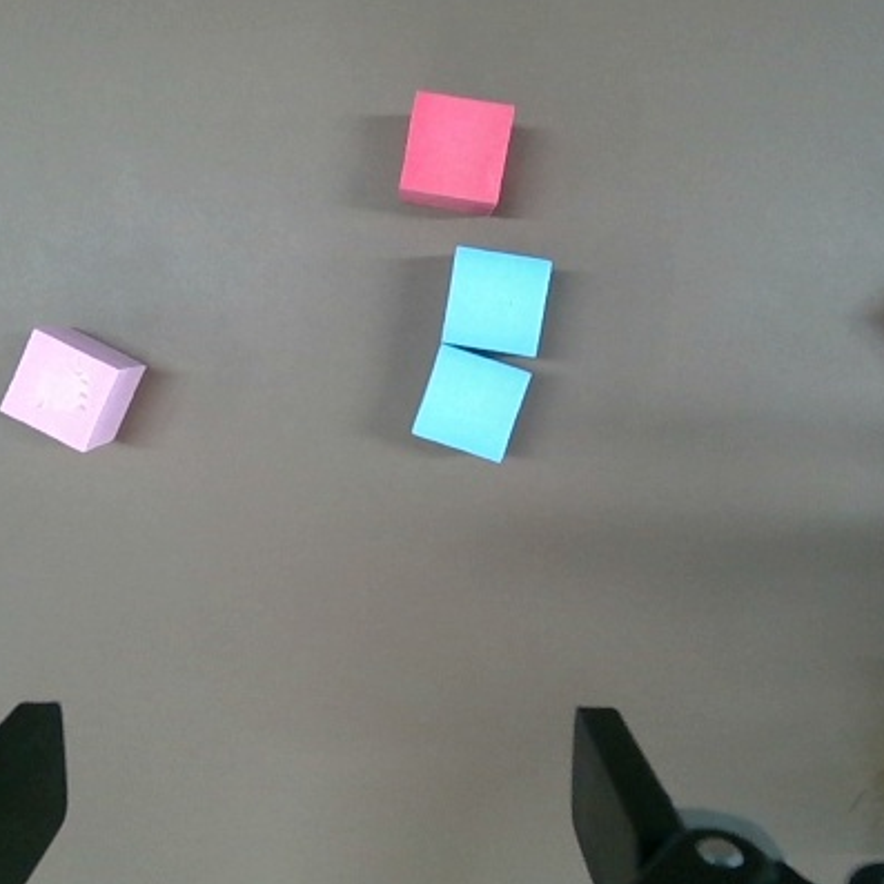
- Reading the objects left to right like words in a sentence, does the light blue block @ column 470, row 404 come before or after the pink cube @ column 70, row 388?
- After.
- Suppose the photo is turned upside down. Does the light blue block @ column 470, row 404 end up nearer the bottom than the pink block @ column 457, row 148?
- No.
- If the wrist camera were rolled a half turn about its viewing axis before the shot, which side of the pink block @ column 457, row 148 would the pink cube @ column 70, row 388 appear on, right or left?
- Right.
